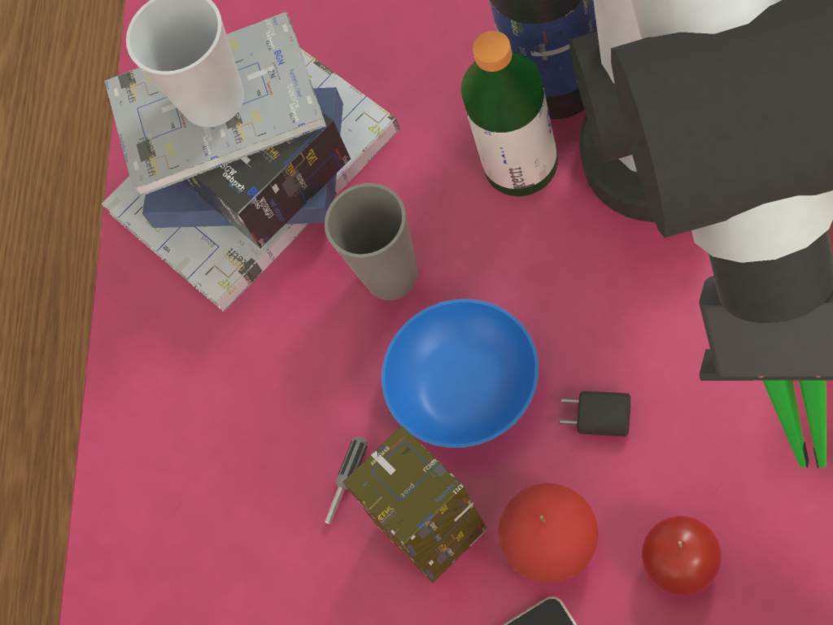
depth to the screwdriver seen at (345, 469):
1.28 m
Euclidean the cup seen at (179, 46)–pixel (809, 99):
0.67 m
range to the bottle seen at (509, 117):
1.25 m
